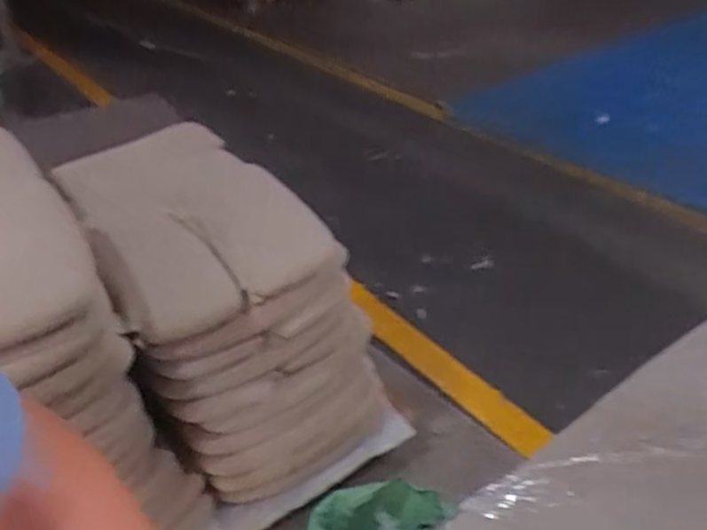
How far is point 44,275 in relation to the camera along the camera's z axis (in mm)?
1198

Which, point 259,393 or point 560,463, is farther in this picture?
point 259,393

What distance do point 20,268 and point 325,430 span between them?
0.71m

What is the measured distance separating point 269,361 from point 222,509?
0.38 metres

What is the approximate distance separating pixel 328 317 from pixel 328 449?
0.31 metres

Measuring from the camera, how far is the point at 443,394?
1.93 metres

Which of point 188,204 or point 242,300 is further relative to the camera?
point 188,204

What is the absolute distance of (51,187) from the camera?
1.31 m

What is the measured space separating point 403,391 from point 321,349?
0.54 metres

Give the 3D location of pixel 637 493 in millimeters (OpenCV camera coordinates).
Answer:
(291, 234, 678)

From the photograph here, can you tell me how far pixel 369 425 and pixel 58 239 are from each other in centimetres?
79.7

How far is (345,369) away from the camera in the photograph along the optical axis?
149.1 cm

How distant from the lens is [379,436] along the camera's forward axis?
61.96 inches

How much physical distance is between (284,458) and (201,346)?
371 mm

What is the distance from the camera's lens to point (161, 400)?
1.32 meters

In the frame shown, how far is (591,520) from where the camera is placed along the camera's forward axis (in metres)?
0.64

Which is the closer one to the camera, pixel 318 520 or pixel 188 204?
pixel 318 520

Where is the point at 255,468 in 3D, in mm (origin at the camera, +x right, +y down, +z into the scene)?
(-212, 438, 1424)

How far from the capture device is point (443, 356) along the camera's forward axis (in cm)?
208.4

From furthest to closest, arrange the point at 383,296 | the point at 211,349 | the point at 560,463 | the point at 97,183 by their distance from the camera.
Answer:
1. the point at 383,296
2. the point at 97,183
3. the point at 211,349
4. the point at 560,463

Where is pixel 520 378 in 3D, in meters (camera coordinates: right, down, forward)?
(0.594, 0.403, 2.356)

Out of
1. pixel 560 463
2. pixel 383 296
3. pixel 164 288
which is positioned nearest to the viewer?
pixel 560 463

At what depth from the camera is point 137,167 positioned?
5.285 ft
